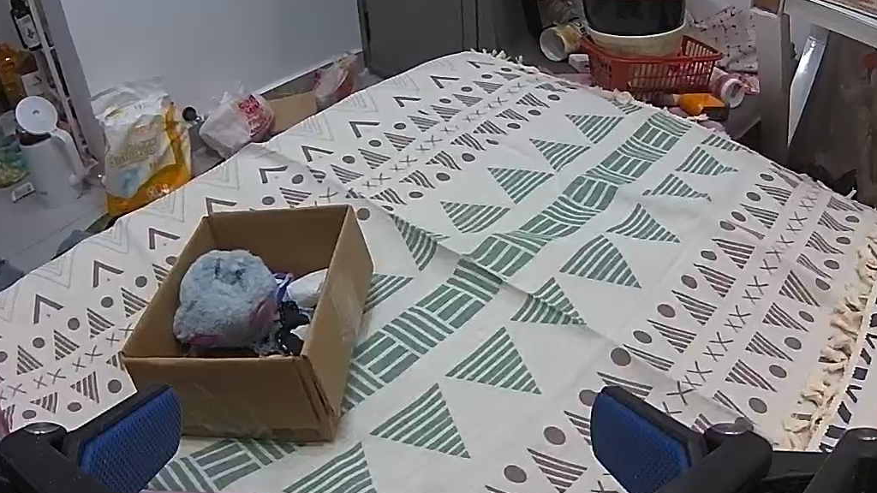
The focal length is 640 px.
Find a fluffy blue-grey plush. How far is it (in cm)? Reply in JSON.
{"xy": [229, 310], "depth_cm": 50.7}
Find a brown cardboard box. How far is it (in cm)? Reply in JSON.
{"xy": [253, 398], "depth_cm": 44.0}
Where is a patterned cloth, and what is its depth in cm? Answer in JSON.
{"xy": [562, 240], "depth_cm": 61.1}
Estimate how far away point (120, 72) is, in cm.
151.8
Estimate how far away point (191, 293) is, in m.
0.513
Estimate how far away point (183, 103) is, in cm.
167.6
